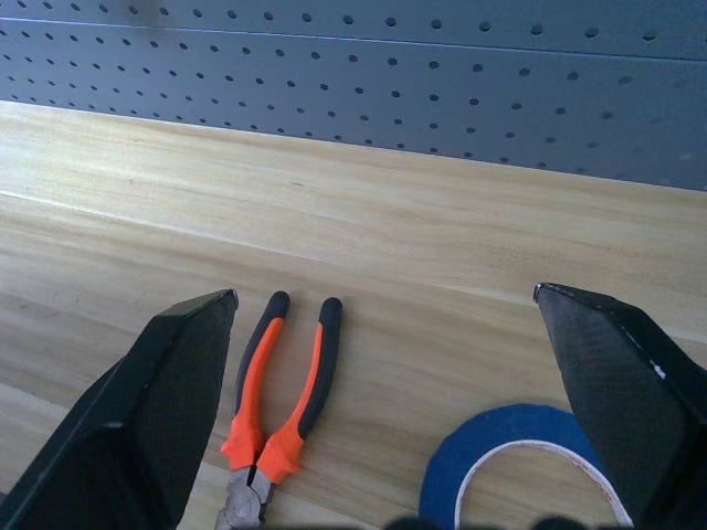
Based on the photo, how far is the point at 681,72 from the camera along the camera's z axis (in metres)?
0.24

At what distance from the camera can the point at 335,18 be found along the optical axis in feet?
0.89

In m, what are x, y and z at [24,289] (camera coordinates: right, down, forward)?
(-0.228, 0.017, 0.304)

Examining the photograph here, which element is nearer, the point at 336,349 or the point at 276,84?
the point at 336,349

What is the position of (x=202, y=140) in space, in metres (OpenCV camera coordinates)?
(-0.125, -0.108, 0.376)

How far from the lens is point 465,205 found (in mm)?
303

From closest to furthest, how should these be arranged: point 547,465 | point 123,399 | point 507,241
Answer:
1. point 123,399
2. point 547,465
3. point 507,241

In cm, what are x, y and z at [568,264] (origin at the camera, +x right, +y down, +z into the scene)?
(13.6, -0.1, 26.8)

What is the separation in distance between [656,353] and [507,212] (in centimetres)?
24.1

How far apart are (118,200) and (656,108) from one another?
381 millimetres

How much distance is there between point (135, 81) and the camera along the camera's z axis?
1.203 ft

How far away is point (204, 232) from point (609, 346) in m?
0.29

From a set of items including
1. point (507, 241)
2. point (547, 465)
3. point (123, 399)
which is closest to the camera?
point (123, 399)

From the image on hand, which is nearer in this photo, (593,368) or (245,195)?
(593,368)

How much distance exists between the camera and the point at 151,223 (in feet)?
1.07

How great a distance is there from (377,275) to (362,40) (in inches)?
5.96

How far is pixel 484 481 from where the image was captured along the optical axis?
0.20 meters

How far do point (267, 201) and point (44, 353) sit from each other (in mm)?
176

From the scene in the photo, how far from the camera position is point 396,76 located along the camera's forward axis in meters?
0.29

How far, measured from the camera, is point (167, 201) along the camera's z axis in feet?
1.11

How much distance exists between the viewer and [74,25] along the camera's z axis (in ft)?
1.13

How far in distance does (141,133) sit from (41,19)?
0.11 m

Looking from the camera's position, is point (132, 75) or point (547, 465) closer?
point (547, 465)
